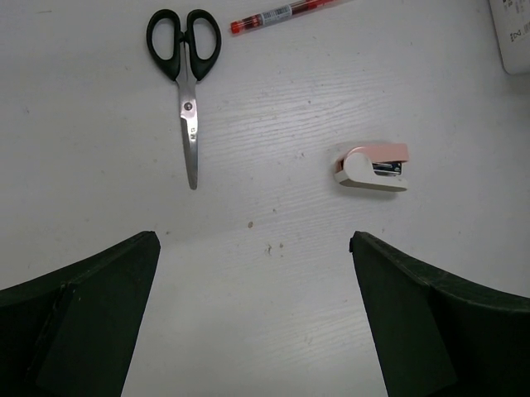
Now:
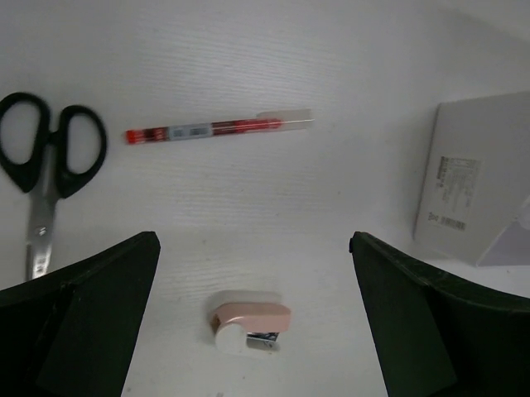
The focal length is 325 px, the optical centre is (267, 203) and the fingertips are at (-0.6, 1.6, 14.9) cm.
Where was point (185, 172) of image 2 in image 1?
[280, 48]
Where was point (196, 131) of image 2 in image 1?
[280, 11]
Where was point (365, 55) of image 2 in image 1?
out of view
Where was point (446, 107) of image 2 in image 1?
out of view
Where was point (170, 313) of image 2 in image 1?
[297, 169]
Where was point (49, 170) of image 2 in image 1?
[185, 60]
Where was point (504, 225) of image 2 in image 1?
out of view
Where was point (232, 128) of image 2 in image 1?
[305, 4]
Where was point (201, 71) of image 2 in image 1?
out of view
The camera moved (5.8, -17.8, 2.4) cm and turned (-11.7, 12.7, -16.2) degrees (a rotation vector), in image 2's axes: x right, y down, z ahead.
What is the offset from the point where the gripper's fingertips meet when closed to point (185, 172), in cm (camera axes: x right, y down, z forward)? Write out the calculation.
In image 1: (280, 48)
Lens distortion: small
With the camera's turn undone = (280, 48) rotated by (11.7, -12.7, 16.2) degrees = (264, -42)
Shift in y = -42 − 172 = -214 px
Pixels from centre = -42 − 203 = -245 px
Depth = (focal length × move down − pixels from centre × move ahead) ÷ shift = (325 × (-17.8) − (-245) × 2.4) ÷ (-214) = (-5785 − (-588)) ÷ (-214) = -5197 ÷ (-214) = 24.3 cm
Right of the camera = (x − centre x) × depth ÷ focal length = (185 − 267) × 24.3 ÷ 325 = -6.1 cm
Down from the camera = (y − centre y) × depth ÷ focal length = (172 − 203) × 24.3 ÷ 325 = -2.3 cm
From the fingertips = (right, down, depth) − fingertips = (-6.1, -2.3, 24.3) − (-0.6, 1.6, 14.9) = (-5.5, -3.9, 9.4) cm
Is that point where the fingertips would close? no
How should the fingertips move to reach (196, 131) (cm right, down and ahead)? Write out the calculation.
In image 1: (280, 11)
Lens distortion: small
With the camera's turn undone = (280, 11) rotated by (11.7, -12.7, 16.2) degrees = (277, -88)
Shift in y = -88 − 131 = -219 px
Pixels from centre = -88 − 203 = -291 px
Depth = (focal length × move down − pixels from centre × move ahead) ÷ shift = (325 × (-17.8) − (-291) × 2.4) ÷ (-219) = (-5785 − (-698.4)) ÷ (-219) = -5086.6 ÷ (-219) = 23.2 cm
Right of the camera = (x − centre x) × depth ÷ focal length = (196 − 267) × 23.2 ÷ 325 = -5.1 cm
Down from the camera = (y − centre y) × depth ÷ focal length = (131 − 203) × 23.2 ÷ 325 = -5.1 cm
From the fingertips = (right, down, depth) − fingertips = (-5.1, -5.1, 23.2) − (-0.6, 1.6, 14.9) = (-4.5, -6.7, 8.3) cm
Is that point where the fingertips would close? no
